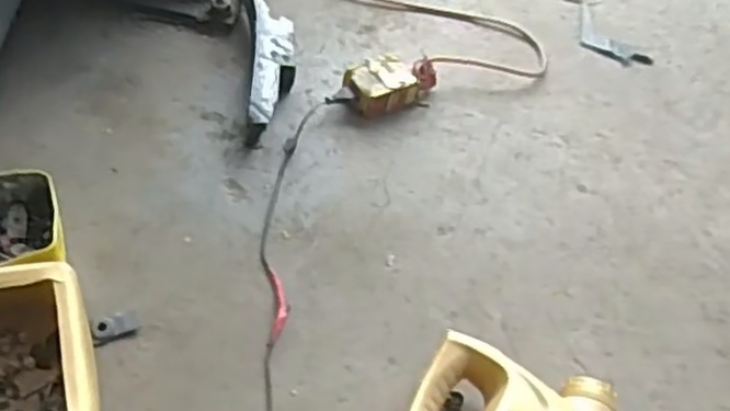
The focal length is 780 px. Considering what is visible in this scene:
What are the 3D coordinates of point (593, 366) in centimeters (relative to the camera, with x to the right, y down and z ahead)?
(24.3, 17.5, 88.0)

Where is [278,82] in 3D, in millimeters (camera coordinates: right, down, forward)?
(-117, -164, 1037)

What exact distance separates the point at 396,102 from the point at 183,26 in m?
0.336

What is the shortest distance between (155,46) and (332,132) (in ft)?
0.958

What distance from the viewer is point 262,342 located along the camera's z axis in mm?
818

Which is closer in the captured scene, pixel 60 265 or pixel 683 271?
pixel 60 265

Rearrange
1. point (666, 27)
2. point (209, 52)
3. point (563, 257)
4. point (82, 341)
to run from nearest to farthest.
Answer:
point (82, 341)
point (563, 257)
point (209, 52)
point (666, 27)

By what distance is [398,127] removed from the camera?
1069 millimetres

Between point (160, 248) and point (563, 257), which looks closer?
point (160, 248)

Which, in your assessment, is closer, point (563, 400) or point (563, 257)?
point (563, 400)

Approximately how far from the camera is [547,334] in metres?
0.890

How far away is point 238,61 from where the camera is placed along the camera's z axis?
43.64 inches

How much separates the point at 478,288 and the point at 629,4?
647 mm

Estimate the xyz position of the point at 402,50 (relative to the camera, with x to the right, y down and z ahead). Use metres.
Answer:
(0.053, -0.230, 1.181)

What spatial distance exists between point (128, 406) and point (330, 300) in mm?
251

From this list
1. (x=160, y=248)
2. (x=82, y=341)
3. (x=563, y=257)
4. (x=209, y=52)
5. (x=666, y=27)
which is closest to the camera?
(x=82, y=341)

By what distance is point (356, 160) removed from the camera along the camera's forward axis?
101.1 cm

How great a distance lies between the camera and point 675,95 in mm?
1199

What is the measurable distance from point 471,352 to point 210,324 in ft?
0.896

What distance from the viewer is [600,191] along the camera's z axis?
1054 mm

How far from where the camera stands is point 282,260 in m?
0.897

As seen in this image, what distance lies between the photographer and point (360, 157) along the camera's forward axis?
1.016 m
